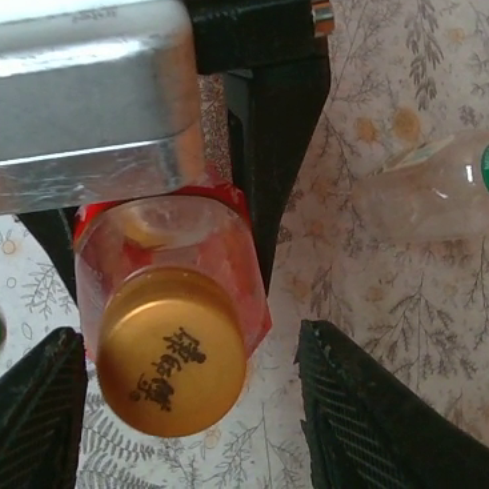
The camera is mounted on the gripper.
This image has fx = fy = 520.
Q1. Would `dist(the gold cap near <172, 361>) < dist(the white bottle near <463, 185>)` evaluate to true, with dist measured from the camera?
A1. yes

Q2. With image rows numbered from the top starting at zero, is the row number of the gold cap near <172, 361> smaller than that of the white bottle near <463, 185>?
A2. no

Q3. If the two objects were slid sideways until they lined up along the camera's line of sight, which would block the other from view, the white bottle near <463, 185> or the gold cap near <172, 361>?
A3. the gold cap

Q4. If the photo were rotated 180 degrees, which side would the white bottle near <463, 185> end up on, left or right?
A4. left

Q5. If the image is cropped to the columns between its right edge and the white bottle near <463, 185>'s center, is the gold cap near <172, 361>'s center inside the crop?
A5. no

